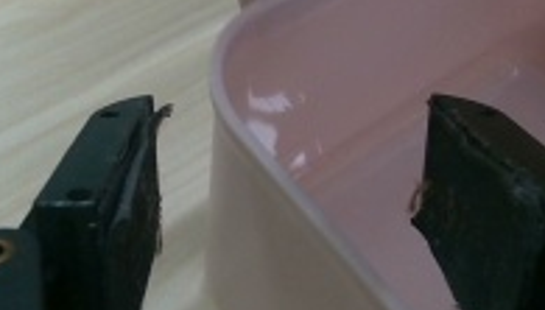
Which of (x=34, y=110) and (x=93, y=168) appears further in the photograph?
(x=34, y=110)

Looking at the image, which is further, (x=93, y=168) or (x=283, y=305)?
(x=283, y=305)

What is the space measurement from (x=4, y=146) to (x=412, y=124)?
0.182 m

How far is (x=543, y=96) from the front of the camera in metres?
0.308

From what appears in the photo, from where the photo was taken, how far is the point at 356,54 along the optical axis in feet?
0.669

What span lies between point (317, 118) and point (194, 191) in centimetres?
6.5

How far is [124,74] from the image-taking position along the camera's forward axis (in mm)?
282

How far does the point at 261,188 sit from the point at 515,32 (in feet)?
0.736

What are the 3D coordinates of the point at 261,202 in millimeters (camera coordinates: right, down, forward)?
(-3, 10, 131)

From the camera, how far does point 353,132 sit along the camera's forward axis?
0.860 feet

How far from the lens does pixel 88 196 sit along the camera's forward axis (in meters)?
0.073

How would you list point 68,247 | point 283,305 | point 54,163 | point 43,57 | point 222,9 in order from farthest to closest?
point 222,9 → point 43,57 → point 54,163 → point 283,305 → point 68,247

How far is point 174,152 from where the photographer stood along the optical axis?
0.865 ft

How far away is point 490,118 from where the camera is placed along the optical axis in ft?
0.309

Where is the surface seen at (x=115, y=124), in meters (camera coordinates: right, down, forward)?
(-0.024, -0.005, 0.091)

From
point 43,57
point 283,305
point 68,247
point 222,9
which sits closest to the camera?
point 68,247

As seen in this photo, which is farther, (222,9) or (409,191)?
(222,9)

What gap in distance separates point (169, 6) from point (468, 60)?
151 mm

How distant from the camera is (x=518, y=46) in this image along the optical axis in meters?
0.309

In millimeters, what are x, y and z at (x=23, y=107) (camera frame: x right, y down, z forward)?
(-111, -21, 264)

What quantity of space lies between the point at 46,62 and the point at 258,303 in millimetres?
170

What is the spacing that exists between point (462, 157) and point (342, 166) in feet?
0.570

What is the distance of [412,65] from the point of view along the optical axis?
0.248m
